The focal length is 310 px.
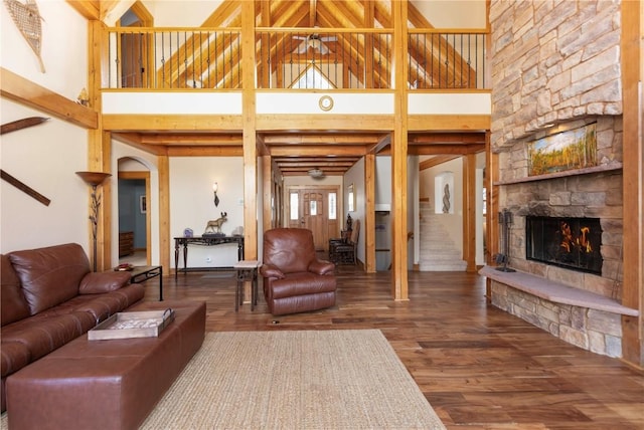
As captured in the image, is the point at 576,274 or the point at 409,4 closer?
the point at 576,274

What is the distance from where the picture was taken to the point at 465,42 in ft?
17.2

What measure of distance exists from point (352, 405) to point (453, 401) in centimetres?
68

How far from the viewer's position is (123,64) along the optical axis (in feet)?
18.4

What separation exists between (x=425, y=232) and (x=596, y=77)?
518cm

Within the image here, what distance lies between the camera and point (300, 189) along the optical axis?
1070 centimetres

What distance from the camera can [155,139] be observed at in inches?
215

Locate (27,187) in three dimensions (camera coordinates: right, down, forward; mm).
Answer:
(-2965, -279, 3162)

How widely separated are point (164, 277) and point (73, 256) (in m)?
2.95

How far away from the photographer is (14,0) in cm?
298

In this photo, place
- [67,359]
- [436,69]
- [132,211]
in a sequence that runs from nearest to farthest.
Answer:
[67,359], [436,69], [132,211]

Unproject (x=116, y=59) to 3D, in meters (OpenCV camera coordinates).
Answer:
(-3.01, -2.27, 4.59)

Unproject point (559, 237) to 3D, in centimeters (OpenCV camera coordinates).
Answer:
(255, 24, 336)

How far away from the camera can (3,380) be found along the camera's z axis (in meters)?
1.86

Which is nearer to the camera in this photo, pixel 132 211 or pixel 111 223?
pixel 111 223

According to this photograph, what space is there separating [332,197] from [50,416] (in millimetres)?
9391

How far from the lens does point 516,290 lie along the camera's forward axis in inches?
149

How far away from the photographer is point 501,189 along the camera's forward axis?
428 cm

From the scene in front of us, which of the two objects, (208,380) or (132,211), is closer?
(208,380)

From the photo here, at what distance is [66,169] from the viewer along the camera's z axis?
3.77m

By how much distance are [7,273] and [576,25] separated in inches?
214

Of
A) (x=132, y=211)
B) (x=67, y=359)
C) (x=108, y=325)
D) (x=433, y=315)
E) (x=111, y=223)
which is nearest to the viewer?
(x=67, y=359)

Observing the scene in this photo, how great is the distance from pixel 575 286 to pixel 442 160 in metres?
5.22
